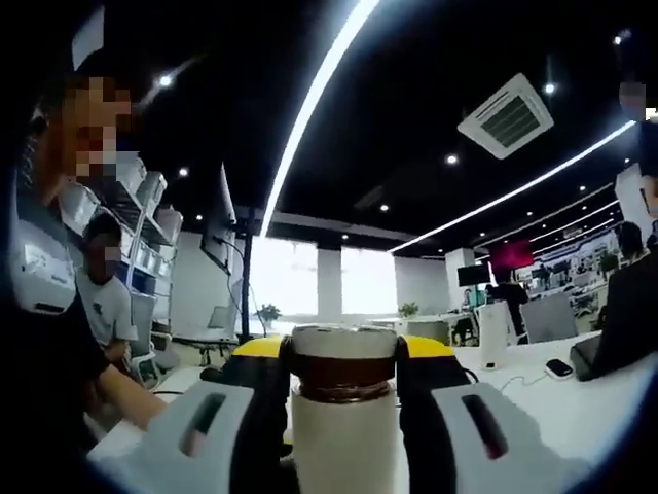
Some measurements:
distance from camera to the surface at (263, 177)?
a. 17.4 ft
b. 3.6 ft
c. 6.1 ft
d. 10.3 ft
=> d
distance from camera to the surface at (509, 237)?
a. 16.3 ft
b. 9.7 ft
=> a
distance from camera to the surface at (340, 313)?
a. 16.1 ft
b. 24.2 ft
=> a
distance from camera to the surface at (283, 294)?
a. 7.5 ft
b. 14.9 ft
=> b
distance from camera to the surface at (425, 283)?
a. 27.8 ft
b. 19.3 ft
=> b
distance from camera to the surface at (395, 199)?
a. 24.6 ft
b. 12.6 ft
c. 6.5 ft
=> b
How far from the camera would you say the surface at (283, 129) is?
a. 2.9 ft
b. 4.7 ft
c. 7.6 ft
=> c
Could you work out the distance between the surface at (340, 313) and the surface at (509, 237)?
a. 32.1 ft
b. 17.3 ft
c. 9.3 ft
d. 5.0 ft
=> b
